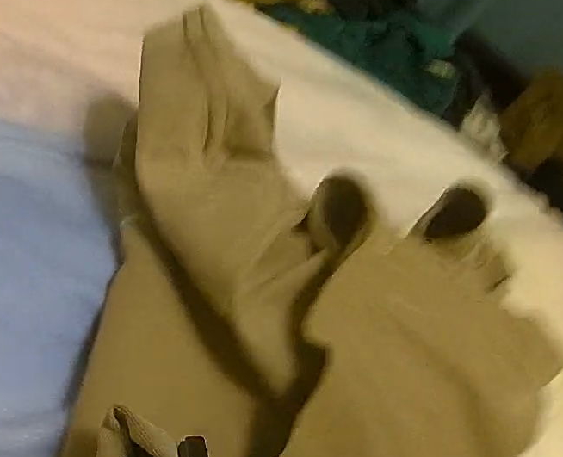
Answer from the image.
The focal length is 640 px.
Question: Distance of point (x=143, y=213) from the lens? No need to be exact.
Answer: around 22 cm

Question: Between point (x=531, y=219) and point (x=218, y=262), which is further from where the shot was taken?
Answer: point (x=531, y=219)

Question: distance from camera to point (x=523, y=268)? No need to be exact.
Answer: around 51 cm

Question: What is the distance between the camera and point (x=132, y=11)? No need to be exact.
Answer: around 37 cm

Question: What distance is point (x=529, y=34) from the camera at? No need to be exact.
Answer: around 165 cm

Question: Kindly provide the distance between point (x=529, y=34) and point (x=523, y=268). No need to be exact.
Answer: around 138 cm

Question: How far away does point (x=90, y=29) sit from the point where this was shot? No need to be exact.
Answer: around 33 cm

